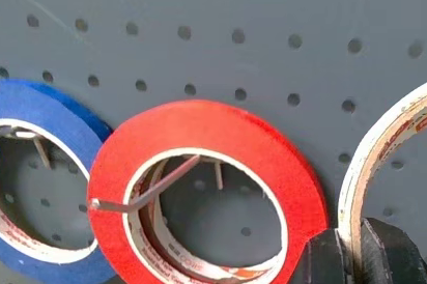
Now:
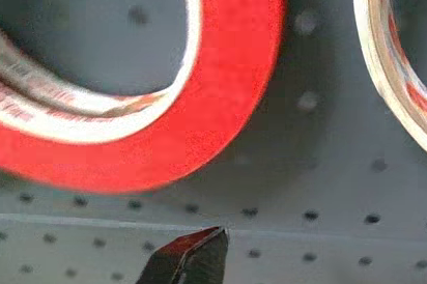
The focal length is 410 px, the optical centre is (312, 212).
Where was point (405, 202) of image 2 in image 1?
out of view
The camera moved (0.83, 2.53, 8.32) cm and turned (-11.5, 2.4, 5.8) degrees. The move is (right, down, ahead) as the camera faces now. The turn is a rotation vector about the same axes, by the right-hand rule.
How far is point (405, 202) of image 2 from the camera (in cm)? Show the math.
Same point in image 1: out of view, so can't triangulate
Estimated depth ≈ 16.9 cm
